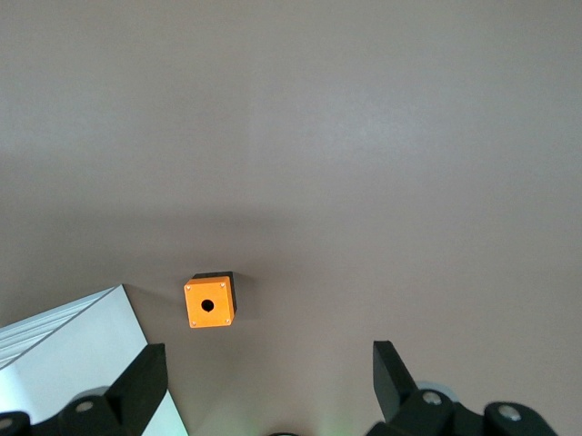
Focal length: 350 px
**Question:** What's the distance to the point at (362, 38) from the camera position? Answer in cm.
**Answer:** Approximately 57.7cm

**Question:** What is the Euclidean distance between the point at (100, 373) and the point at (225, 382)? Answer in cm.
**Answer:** Approximately 24.5cm

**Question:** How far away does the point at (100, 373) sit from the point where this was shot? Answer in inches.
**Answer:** Approximately 20.1in

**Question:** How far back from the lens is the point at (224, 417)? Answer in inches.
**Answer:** Approximately 27.3in

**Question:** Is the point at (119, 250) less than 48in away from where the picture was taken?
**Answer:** Yep

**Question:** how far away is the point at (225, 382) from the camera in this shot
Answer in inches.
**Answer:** Approximately 26.8in

